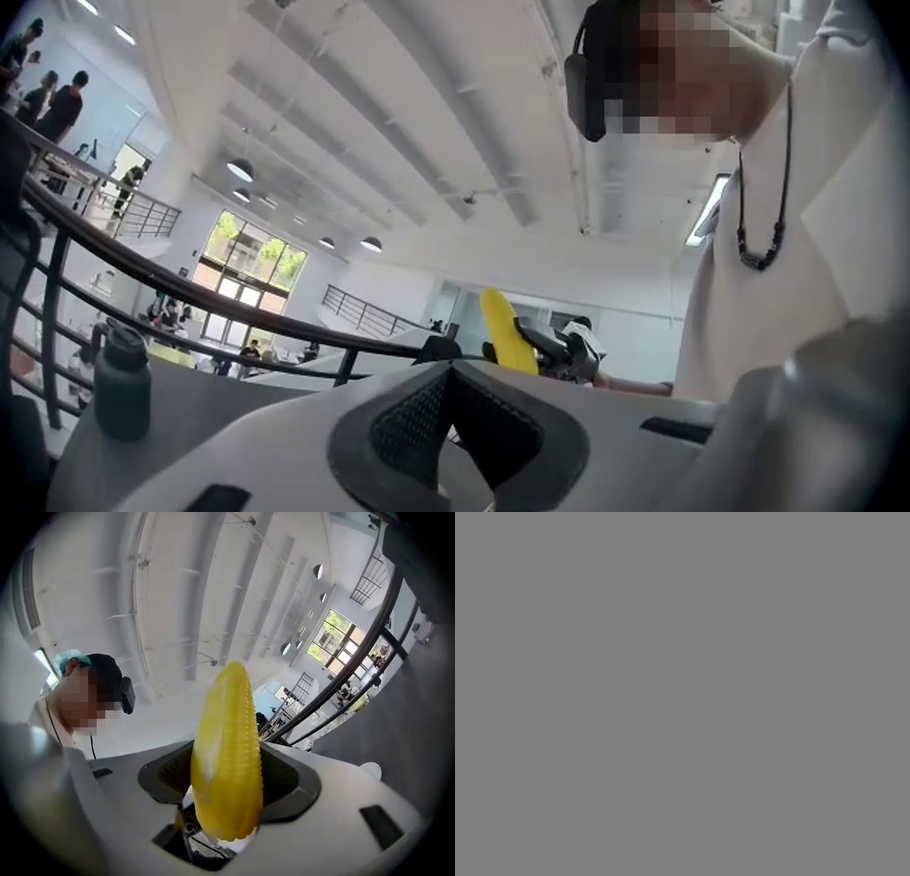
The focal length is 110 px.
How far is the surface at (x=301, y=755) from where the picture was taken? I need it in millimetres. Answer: 61 millimeters
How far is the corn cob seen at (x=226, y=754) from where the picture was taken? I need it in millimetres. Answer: 67 millimeters
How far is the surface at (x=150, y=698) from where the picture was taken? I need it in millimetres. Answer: 2057 millimeters
